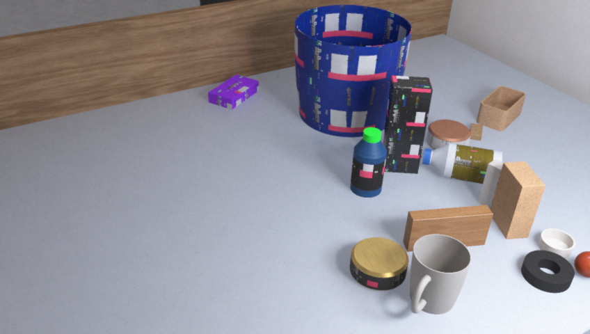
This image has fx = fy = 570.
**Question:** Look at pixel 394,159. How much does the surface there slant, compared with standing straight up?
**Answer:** 0°

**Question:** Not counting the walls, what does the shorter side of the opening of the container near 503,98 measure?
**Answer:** 6 centimeters

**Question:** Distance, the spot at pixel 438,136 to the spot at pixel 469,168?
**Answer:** 13 centimeters

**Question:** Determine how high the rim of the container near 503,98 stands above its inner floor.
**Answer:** 4 centimeters

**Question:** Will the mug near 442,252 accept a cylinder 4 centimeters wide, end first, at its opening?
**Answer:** yes

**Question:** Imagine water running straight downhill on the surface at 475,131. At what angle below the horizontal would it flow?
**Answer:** 2°

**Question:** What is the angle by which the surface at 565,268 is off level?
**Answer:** 0°

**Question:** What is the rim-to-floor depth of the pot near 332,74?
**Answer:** 20 centimeters

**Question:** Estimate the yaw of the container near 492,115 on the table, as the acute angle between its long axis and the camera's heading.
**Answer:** 38°

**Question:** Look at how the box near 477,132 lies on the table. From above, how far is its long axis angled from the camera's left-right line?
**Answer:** 72°

